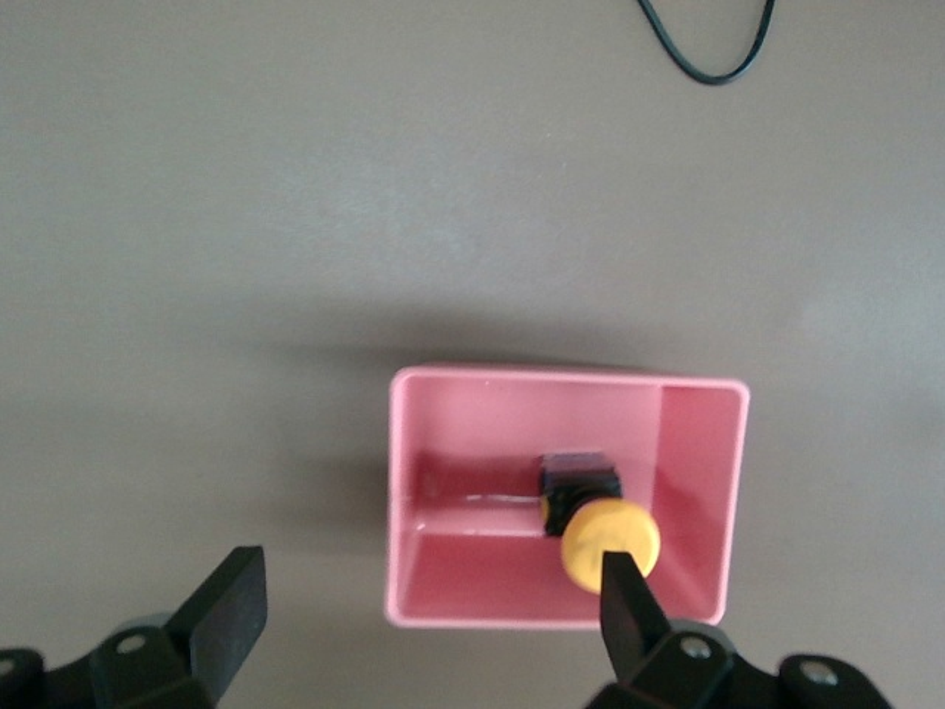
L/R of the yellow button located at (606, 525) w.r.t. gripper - Right
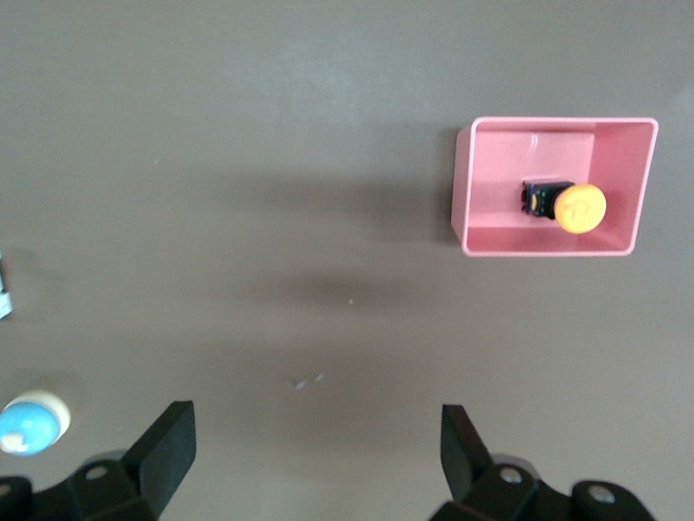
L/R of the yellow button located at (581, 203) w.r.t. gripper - Right
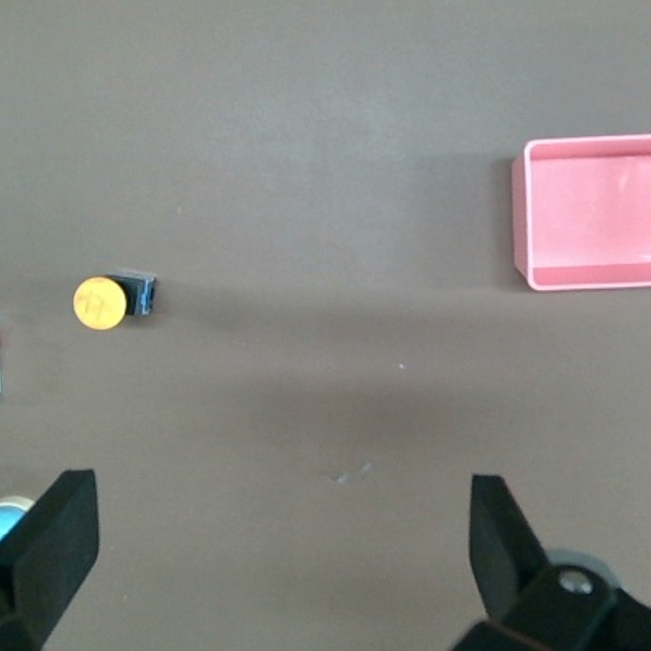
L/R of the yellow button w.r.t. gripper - Left
